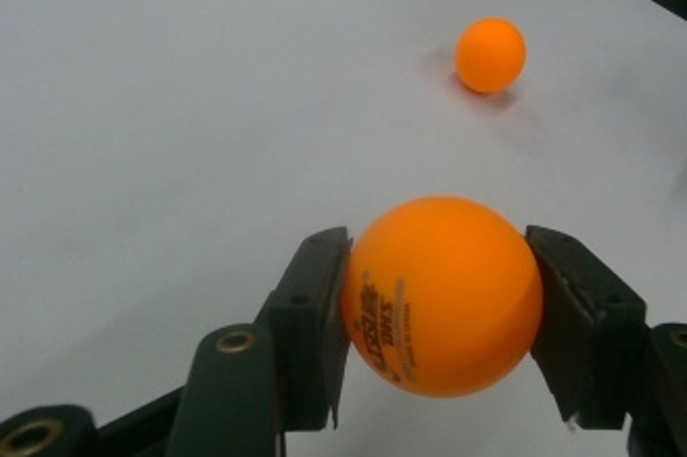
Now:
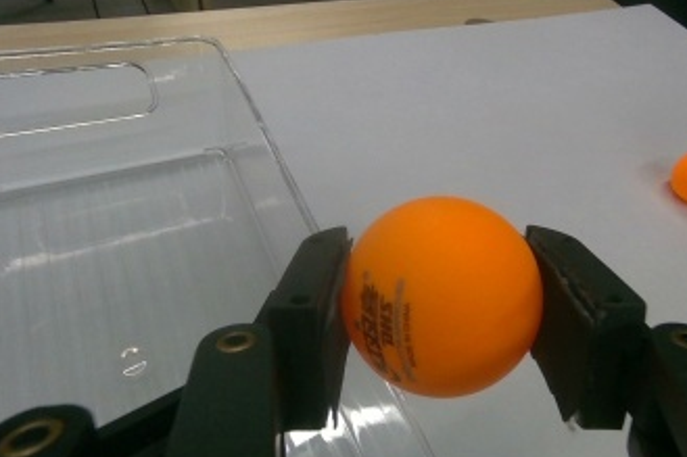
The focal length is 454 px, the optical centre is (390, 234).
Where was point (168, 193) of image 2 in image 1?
out of view
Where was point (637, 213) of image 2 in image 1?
[416, 118]
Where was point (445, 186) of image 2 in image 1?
[114, 124]
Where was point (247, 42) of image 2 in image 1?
out of view
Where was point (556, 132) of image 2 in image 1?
[306, 25]
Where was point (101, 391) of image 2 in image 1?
out of view
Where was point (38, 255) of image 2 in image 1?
out of view
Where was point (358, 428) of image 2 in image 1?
out of view
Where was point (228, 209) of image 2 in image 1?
out of view
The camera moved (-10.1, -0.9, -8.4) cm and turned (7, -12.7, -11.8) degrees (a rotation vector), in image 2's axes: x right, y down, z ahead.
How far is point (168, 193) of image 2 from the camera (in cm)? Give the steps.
Match in image 1: out of view, so can't triangulate
Depth by eye ≈ 25.8 cm
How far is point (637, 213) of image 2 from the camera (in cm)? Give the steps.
Match in image 1: (416, 118)
Lens distortion: small
With the camera's turn undone = (416, 118) rotated by (-7, 12.7, 11.8) degrees = (536, 190)
Shift in x = 536 - 637 = -101 px
Pixels from centre = 536 - 390 = 146 px
Depth = (focal length * move right - pixels from centre * move ahead) / shift = (454 * (-10.1) - 146 * (-8.4)) / (-101) = (-4585.4 - (-1226.4)) / (-101) = -3359 / (-101) = 33.3 cm
